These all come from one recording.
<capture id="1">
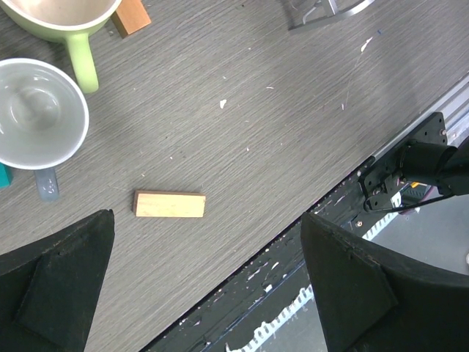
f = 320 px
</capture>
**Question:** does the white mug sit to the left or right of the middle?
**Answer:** left

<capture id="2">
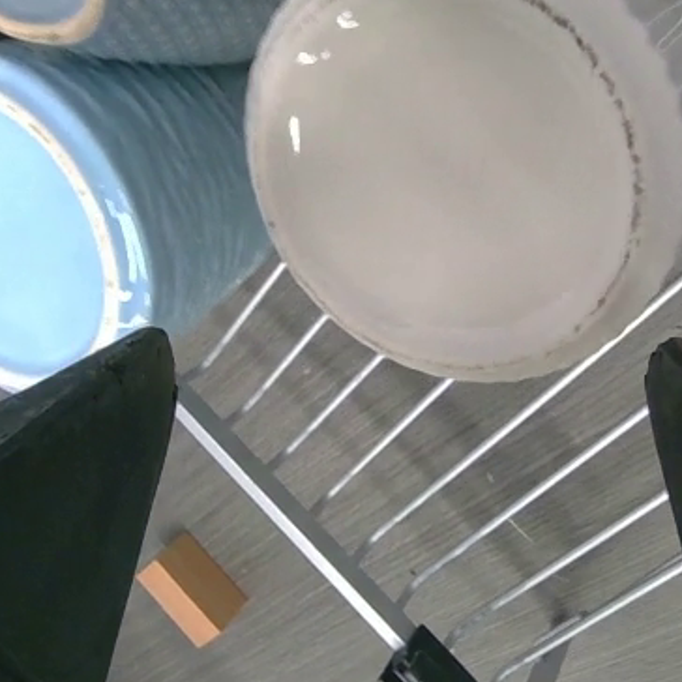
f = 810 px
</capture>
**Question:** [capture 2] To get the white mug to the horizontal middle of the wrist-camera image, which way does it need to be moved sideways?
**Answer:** left

